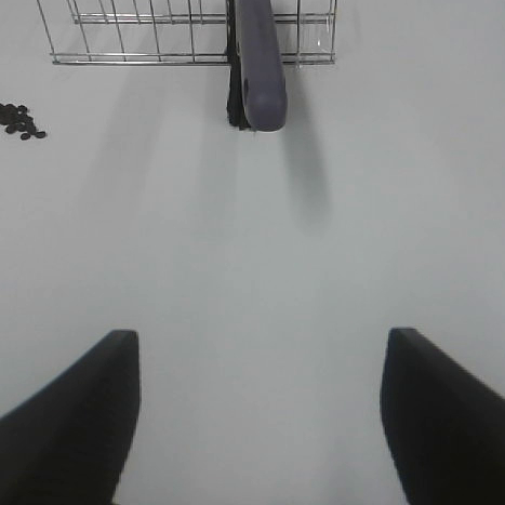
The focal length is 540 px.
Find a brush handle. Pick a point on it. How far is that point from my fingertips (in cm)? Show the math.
Where the fingertips would meet: at (260, 367), depth ≈ 12.0 cm
Brush handle: at (265, 102), depth ≈ 33.8 cm
Ahead = object depth − fingertip depth = 33.8 − 12.0 = 21.8 cm
Right of the fingertips ≈ 0.3 cm
Down from the fingertips ≈ -10.9 cm
Total distance = √(ahead² + right² + down²) = √(21.8² + 0.3² + (-10.9)²) = 24.4 cm
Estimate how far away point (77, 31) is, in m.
0.621
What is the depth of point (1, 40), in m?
0.607
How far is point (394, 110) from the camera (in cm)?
53.0
